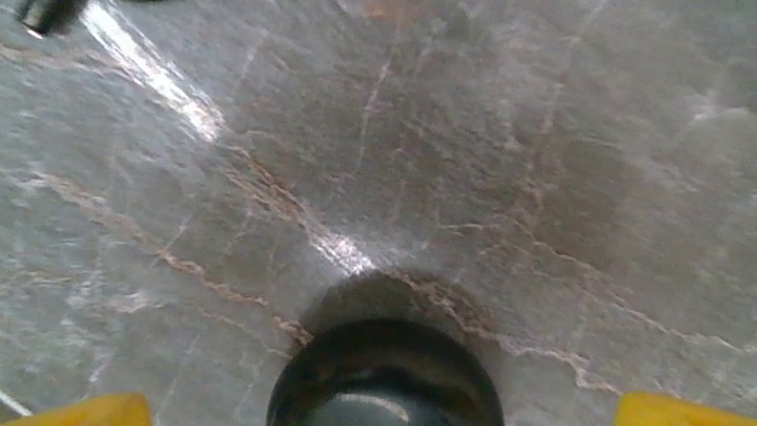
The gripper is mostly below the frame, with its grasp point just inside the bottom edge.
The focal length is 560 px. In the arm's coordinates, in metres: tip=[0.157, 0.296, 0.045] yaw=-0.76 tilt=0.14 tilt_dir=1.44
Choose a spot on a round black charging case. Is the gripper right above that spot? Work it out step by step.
Round black charging case: pixel (385, 425)
Spot straight below the gripper: (386, 374)
Gap right in the picture ≈ 0.000 m
Gap up in the picture ≈ -0.010 m
Picture right, in the arm's axes = (cos(yaw), sin(yaw)) = (cos(-0.76), sin(-0.76)) = (0.725, -0.689)
Picture up, in the arm's axes = (-sin(yaw), cos(yaw)) = (0.689, 0.725)
Move = gap right × picture right + gap up × picture up = 0.000 × (0.725, -0.689) + (-0.010) × (0.689, 0.725) = (-0.007, -0.007) m
New position = tip + move = (0.157, 0.296) + (-0.007, -0.007) = (0.150, 0.289) m
Distance to move = √((-0.007)² + (-0.007)²) = 0.010 m
Lined up (within 0.02 m)? 0.010 < 0.02, so yes
